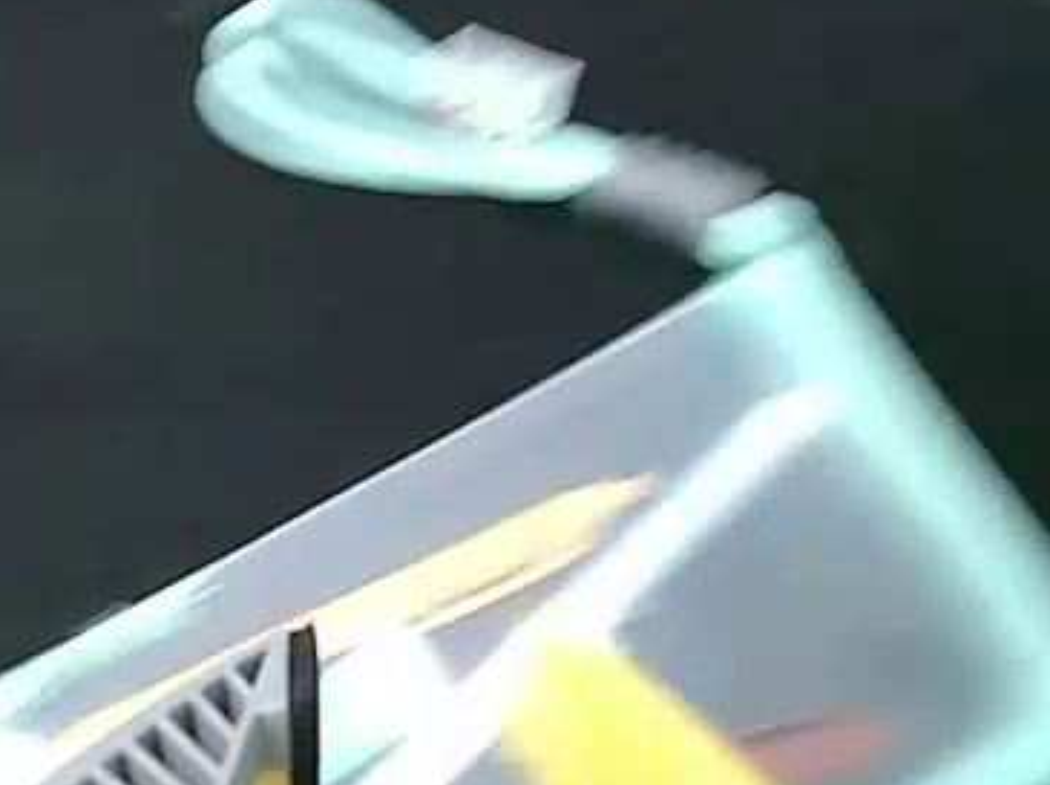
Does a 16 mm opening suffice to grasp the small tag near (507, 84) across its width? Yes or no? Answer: no
